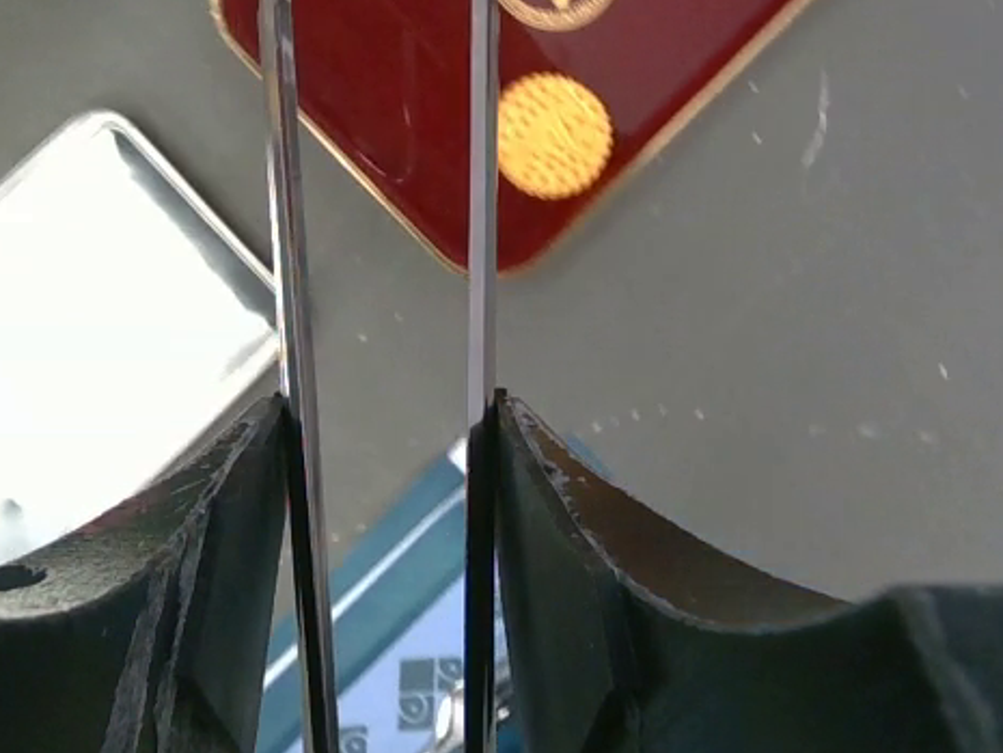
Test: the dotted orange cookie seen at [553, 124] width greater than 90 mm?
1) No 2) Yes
1
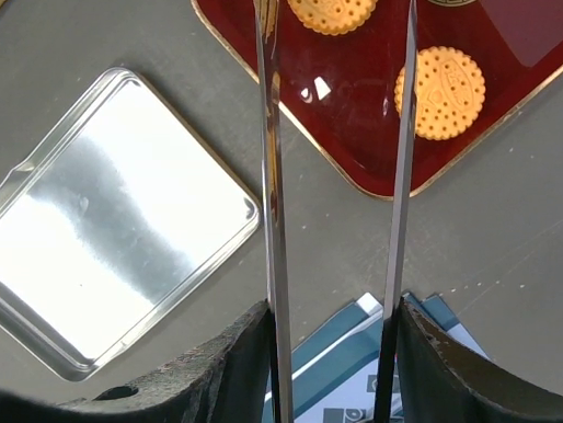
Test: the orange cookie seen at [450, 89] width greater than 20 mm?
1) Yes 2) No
1
